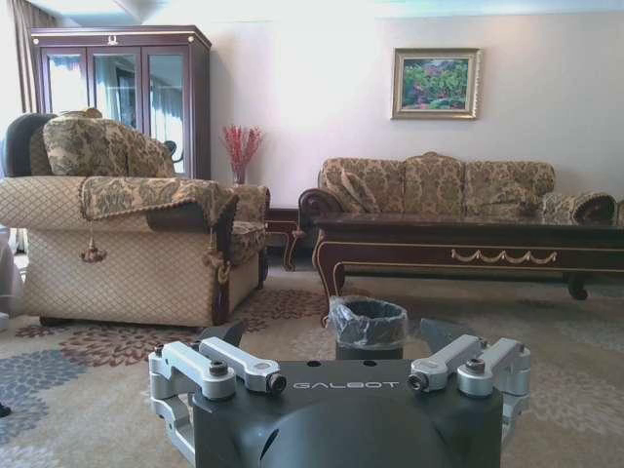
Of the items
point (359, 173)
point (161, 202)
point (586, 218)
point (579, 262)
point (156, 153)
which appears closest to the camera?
point (161, 202)

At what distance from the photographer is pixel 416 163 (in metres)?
3.281

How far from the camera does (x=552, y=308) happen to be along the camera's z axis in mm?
2061

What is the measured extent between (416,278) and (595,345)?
4.084 ft

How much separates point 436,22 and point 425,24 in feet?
0.307

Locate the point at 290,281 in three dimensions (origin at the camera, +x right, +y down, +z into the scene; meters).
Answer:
(-0.153, 0.276, 2.613)

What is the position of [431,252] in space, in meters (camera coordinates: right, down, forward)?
(0.508, 0.049, 1.644)

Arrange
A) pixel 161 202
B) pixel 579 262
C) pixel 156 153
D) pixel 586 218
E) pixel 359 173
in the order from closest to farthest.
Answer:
pixel 161 202
pixel 579 262
pixel 156 153
pixel 586 218
pixel 359 173

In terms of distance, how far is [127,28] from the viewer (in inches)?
123.69

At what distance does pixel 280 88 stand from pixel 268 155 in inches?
24.45

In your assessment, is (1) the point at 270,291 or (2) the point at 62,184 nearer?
(2) the point at 62,184

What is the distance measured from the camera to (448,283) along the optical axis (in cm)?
261.7

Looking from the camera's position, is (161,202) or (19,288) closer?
(161,202)

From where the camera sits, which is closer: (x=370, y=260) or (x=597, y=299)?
(x=370, y=260)

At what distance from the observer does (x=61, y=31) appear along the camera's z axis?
3189 millimetres

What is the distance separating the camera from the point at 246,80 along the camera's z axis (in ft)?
11.617

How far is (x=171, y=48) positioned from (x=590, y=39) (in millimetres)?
3562

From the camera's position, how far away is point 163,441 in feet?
2.931

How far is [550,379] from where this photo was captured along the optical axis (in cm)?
125.1

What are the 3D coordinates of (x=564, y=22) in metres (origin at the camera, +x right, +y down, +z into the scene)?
(2.160, -1.874, 3.262)

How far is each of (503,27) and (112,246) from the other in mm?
3569

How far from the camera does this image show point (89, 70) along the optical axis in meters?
3.222

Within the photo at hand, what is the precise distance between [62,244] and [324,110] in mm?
2559
